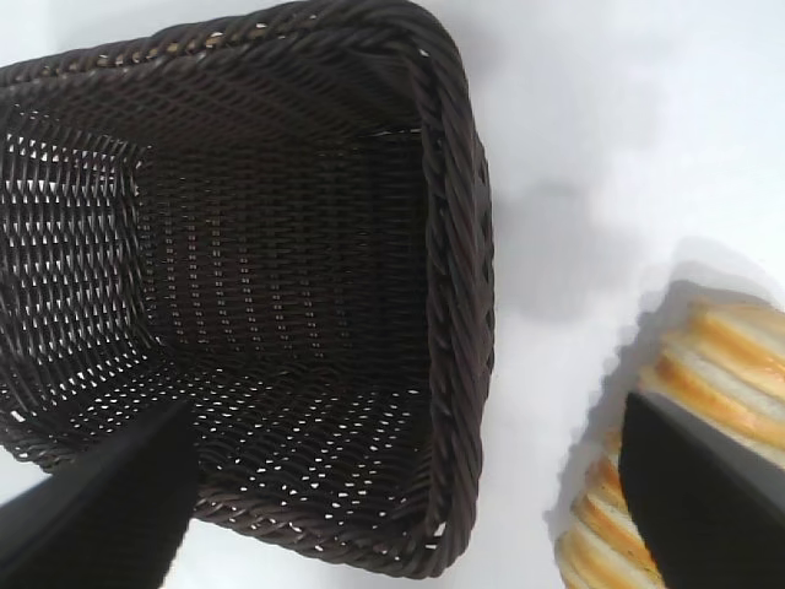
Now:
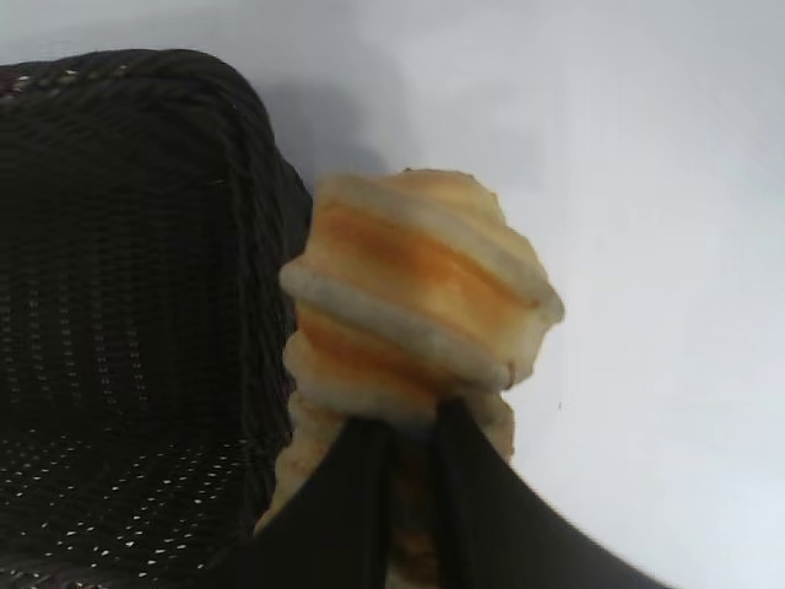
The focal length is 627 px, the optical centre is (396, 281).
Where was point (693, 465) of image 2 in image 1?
out of view
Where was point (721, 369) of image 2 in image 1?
out of view
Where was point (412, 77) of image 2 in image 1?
out of view
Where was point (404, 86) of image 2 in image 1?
out of view
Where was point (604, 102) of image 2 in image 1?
out of view
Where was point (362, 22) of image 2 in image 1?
out of view
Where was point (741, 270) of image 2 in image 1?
out of view
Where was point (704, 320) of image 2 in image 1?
out of view
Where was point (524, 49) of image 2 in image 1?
out of view
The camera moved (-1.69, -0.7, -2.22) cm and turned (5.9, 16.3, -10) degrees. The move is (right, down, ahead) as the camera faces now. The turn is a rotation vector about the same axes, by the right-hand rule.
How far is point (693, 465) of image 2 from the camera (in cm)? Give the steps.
In image 1: out of view, so can't triangulate
Depth ≈ 29.8 cm
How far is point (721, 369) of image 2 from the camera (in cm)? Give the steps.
In image 1: out of view, so can't triangulate
Depth ≈ 30.0 cm
